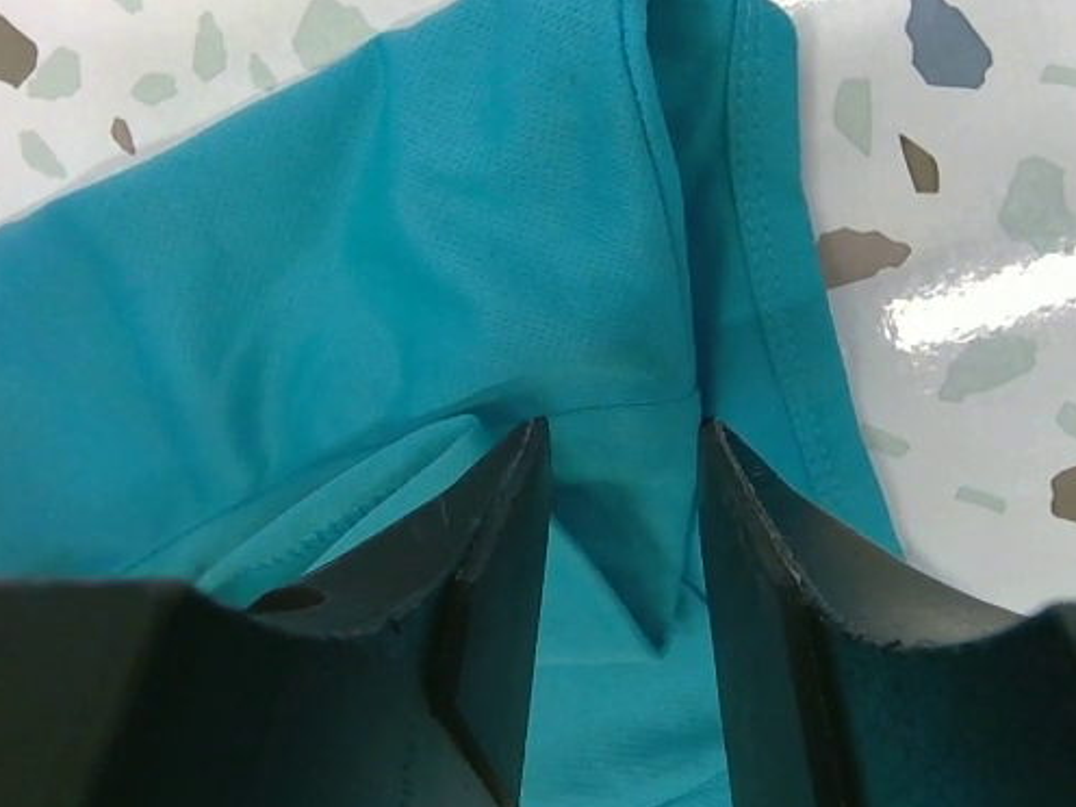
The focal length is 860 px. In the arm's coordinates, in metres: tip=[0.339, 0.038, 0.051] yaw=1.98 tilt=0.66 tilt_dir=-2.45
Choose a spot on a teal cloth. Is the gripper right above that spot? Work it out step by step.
Teal cloth: at (205, 372)
Where the gripper would land: (648, 400)
Error right in the picture ≈ -0.104 m
Error up in the picture ≈ -0.001 m
Picture right, in the arm's axes = (cos(yaw), sin(yaw)) = (cos(1.98), sin(1.98)) = (-0.398, 0.917)
Picture up, in the arm's axes = (-sin(yaw), cos(yaw)) = (-0.917, -0.398)
Move = error right × picture right + error up × picture up = -0.104 × (-0.398, 0.917) + (-0.001) × (-0.917, -0.398) = (0.042, -0.095) m
Target = tip + move = (0.339, 0.038) + (0.042, -0.095) = (0.381, -0.057) m
Length of the move = √(0.042² + (-0.095)²) = 0.104 m
Lined up (within 0.02 m)? 0.104 ≥ 0.02, so no
